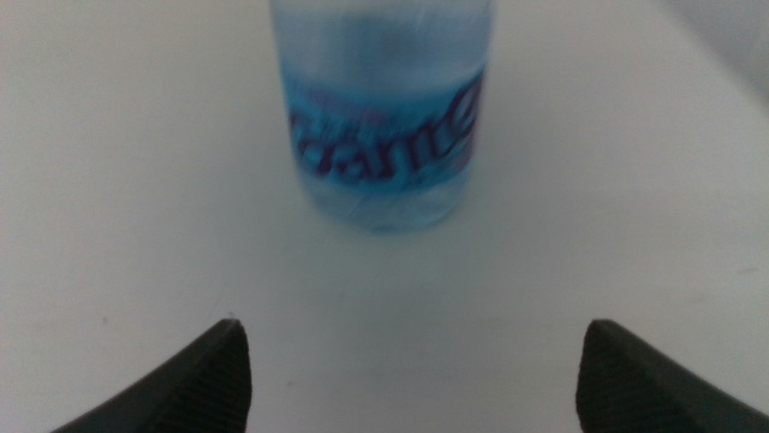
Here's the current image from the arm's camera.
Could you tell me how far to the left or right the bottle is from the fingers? 1.2 cm left
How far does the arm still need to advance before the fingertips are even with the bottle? about 5.5 cm
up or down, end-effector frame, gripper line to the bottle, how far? 4.1 cm up
